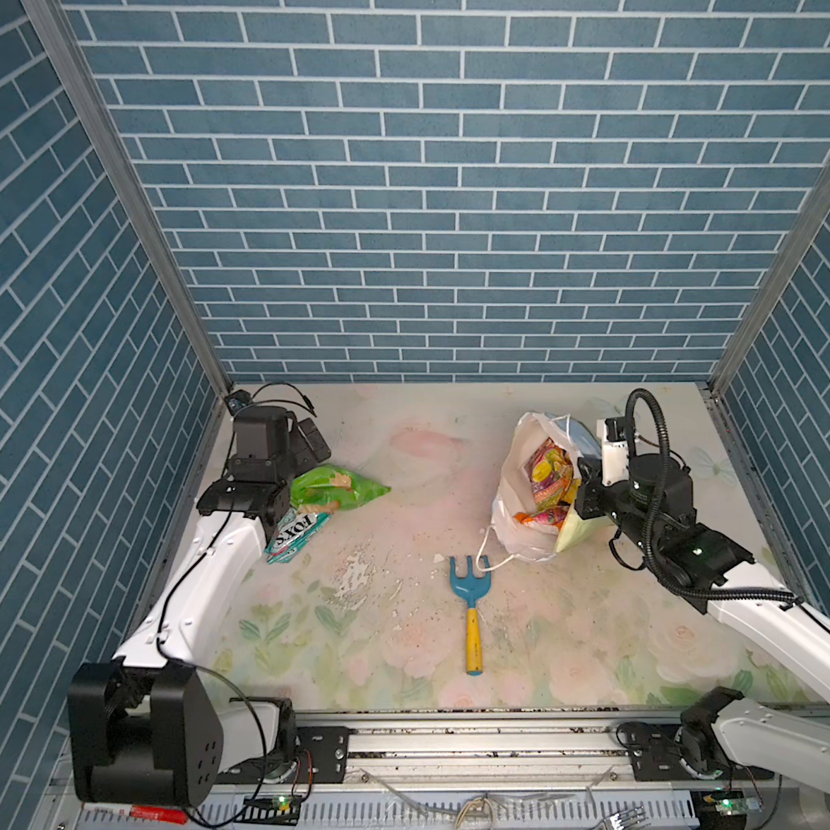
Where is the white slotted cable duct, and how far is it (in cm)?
(385, 809), 71.4 cm
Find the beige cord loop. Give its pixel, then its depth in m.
(484, 800), 0.705 m
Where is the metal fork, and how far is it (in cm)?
(624, 821), 69.2 cm
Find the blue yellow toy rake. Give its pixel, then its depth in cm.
(472, 587), 90.3 cm
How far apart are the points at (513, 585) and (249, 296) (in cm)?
80.0
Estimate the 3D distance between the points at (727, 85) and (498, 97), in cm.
35.4
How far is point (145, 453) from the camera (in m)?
0.97
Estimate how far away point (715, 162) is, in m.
0.89
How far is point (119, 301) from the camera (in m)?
0.91
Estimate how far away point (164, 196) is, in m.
0.94
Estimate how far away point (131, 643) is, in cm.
43.2
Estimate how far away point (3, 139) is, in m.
0.67
